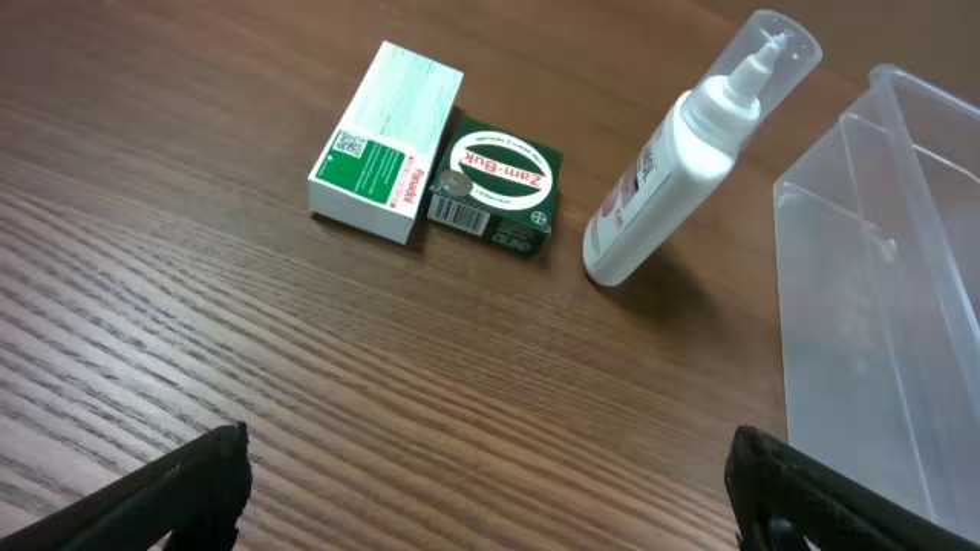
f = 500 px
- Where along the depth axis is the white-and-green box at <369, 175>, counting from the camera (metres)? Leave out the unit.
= 0.234
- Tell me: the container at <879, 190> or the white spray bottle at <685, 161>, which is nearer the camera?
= white spray bottle
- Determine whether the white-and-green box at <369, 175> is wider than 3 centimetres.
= Yes
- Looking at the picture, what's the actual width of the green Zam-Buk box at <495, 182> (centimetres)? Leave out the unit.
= 6.3
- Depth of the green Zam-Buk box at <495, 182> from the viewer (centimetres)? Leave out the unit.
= 25.7
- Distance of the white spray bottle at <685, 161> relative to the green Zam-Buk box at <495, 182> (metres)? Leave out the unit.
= 0.095
